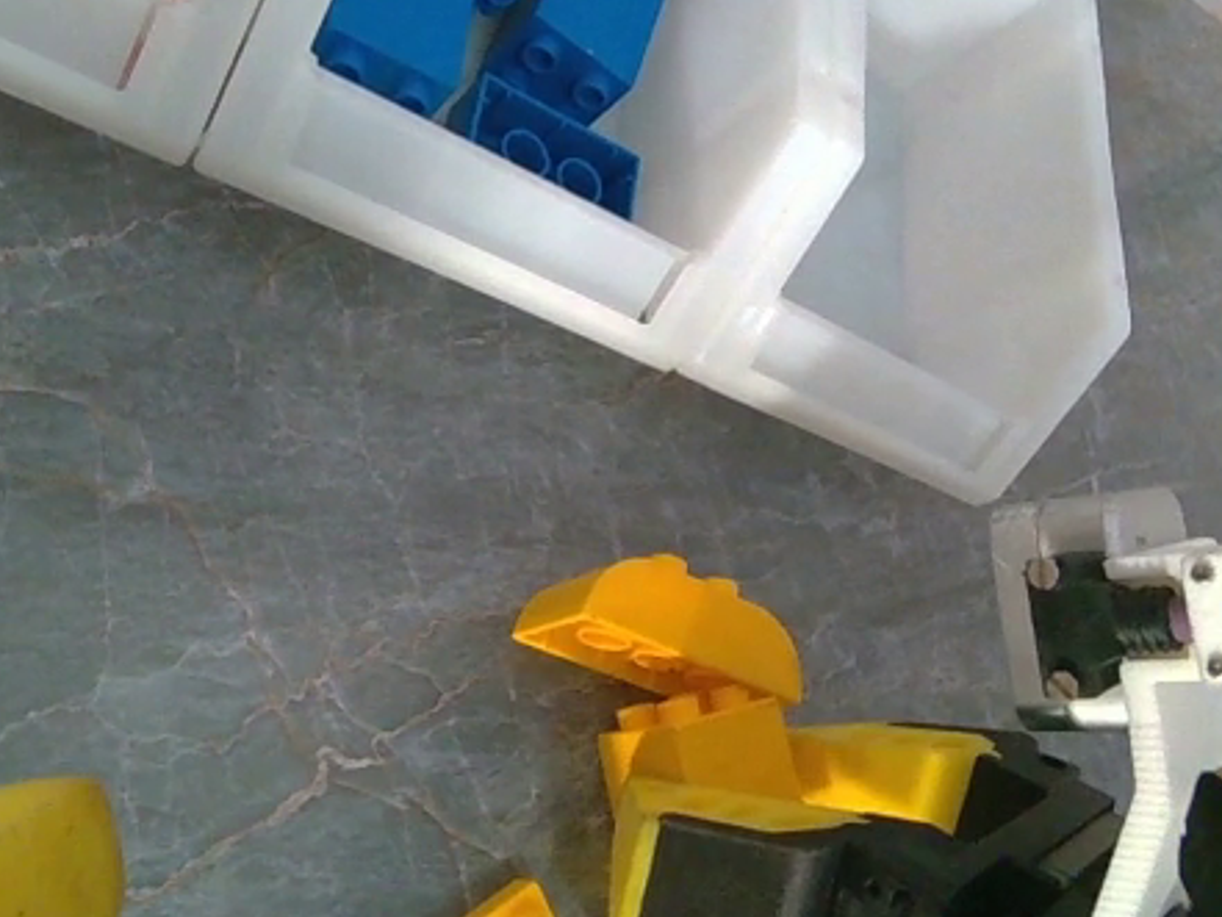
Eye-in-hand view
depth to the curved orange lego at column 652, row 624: 24.0 centimetres.
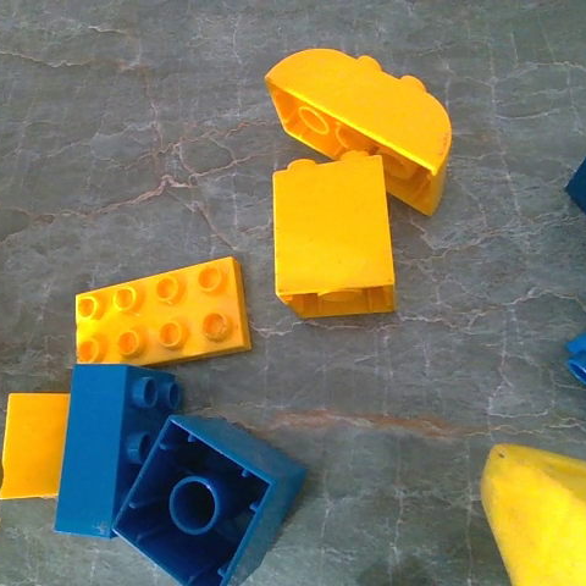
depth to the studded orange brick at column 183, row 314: 16.3 centimetres.
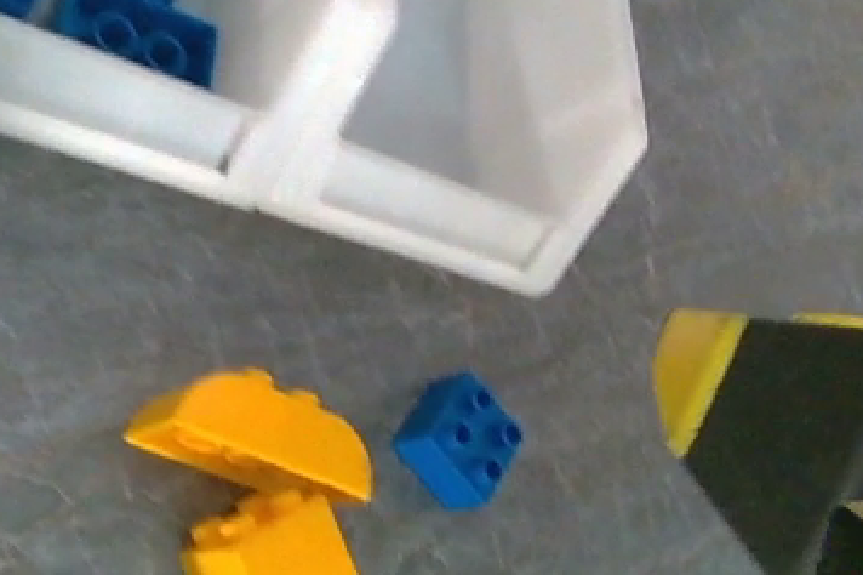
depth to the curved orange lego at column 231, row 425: 24.8 centimetres.
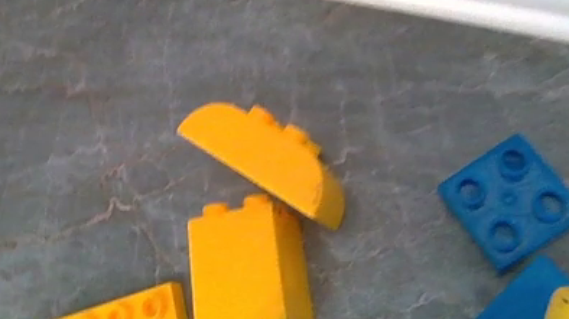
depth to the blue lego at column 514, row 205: 17.1 centimetres.
